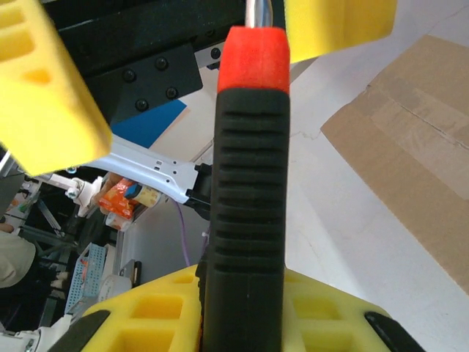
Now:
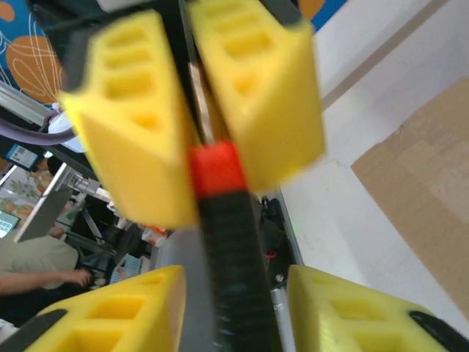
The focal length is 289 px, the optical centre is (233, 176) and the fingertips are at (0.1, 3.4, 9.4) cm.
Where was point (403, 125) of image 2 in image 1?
[370, 85]
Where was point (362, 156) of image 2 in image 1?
[331, 118]
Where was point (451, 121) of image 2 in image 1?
[414, 77]
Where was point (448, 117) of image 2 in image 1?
[412, 74]
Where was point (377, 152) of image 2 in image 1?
[345, 113]
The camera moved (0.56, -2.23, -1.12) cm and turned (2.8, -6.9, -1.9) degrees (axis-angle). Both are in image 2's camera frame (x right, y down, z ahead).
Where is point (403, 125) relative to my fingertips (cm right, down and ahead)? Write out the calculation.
Match in image 1: (370, 85)
Lens distortion: small
With the camera's turn undone = (370, 85) rotated by (-2.8, 6.9, 1.9) degrees = (416, 100)
Shift in y = 100 - 125 = -25 px
Pixels from centre = 100 - 176 = -76 px
Depth = (focal length * move down - pixels from centre * move ahead) / shift = (289 * (-2.23) - (-76) * (-1.12)) / (-25) = (-644.47 - 85.12) / (-25) = -729.59 / (-25) = 29.2 cm
Right of the camera ≈ 17.4 cm
Down from the camera ≈ -5.1 cm
From the fingertips = (right, down, depth) - fingertips = (17.4, -5.1, 29.2) - (0.1, 3.4, 9.4) = (17.3, -8.5, 19.8) cm
Would the fingertips close on that exact spot? no
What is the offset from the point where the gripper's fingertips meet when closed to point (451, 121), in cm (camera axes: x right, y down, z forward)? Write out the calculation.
Match in image 1: (414, 77)
Lens distortion: small
With the camera's turn undone = (414, 77) rotated by (-2.8, 6.9, 1.9) degrees = (467, 92)
Shift in y = 92 - 121 = -29 px
Pixels from centre = 92 - 176 = -84 px
Depth = (focal length * move down - pixels from centre * move ahead) / shift = (289 * (-2.23) - (-84) * (-1.12)) / (-29) = (-644.47 - 94.08) / (-29) = -738.55 / (-29) = 25.5 cm
Right of the camera ≈ 19.5 cm
Down from the camera ≈ -4.9 cm
From the fingertips = (right, down, depth) - fingertips = (19.5, -4.9, 25.5) - (0.1, 3.4, 9.4) = (19.4, -8.3, 16.1) cm
Would the fingertips close on that exact spot? no
